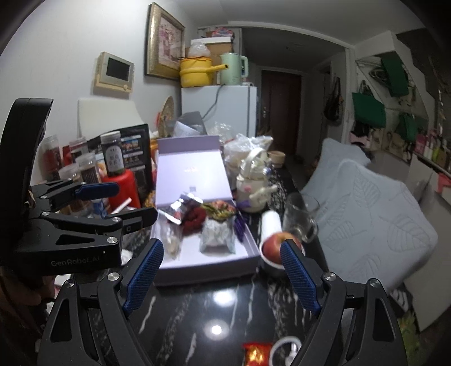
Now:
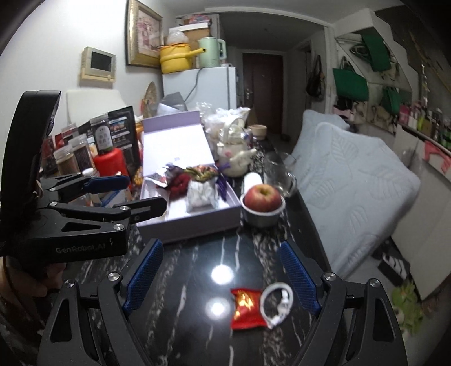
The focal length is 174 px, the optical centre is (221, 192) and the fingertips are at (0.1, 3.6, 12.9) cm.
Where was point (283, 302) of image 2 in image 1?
[291, 355]
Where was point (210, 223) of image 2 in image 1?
[224, 268]
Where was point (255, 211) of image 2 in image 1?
[274, 263]
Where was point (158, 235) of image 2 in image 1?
[169, 276]
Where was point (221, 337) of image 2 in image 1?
out of view
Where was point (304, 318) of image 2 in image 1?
out of view
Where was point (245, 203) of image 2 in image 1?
[264, 253]
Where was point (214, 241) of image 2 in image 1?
[228, 288]
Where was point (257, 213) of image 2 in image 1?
[276, 265]
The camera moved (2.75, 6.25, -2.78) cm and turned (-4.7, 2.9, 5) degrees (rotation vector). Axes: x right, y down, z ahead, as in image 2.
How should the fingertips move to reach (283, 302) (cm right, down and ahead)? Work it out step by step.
Same point in image 1: (291, 355)
Lens distortion: too large to triangulate
Estimated depth ≈ 21.7 cm
Right of the camera ≈ 9.6 cm
Down from the camera ≈ 17.1 cm
Offset = (right, down, depth) − fingertips = (9.6, 17.1, 21.7) − (0.1, 3.6, 12.9) = (9.5, 13.5, 8.8) cm
Between the fingers? no
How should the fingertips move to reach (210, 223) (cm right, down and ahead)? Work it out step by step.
Same point in image 1: (224, 268)
Lens distortion: too large to triangulate
Estimated depth ≈ 35.8 cm
Right of the camera ≈ -2.5 cm
Down from the camera ≈ 6.5 cm
Offset = (right, down, depth) − fingertips = (-2.5, 6.5, 35.8) − (0.1, 3.6, 12.9) = (-2.6, 2.9, 22.9) cm
Between the fingers? no
